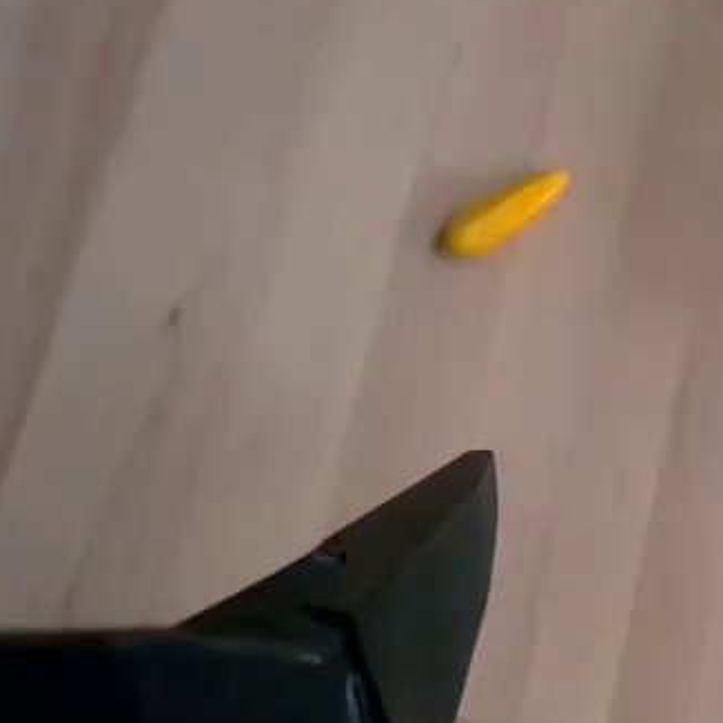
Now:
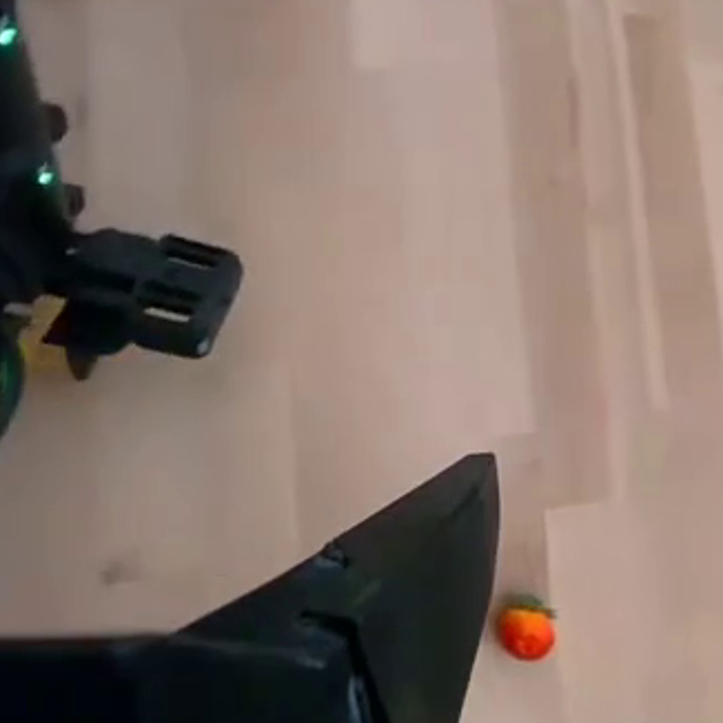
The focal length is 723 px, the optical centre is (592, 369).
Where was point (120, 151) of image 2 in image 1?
[605, 14]
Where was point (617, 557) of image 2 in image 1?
out of view
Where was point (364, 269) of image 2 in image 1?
out of view
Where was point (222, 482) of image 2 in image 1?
[599, 432]
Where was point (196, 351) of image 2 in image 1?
moved
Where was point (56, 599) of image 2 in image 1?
hidden
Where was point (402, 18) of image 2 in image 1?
out of view
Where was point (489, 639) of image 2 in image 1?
out of view
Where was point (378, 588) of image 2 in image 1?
on the gripper
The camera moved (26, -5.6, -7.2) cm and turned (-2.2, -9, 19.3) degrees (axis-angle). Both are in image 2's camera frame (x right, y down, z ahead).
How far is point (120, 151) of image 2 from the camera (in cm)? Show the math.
In image 1: (605, 14)
Lens distortion: small
With the camera's turn undone = (605, 14) rotated by (2.2, 9, -19.3) degrees = (593, -25)
Parallax in x = 593 - 120 = 473 px
Pixels from centre = 593 - 592 = 1 px
Depth = (focal length * move right - pixels from centre * move ahead) / parallax = (723 * 26 - 1 * (-7.2)) / 473 = (18798 - (-7.2)) / 473 = 18805.2 / 473 = 39.8 cm
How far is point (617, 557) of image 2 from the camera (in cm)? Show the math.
In image 1: out of view, so can't triangulate
Depth by eye ≈ 46.2 cm
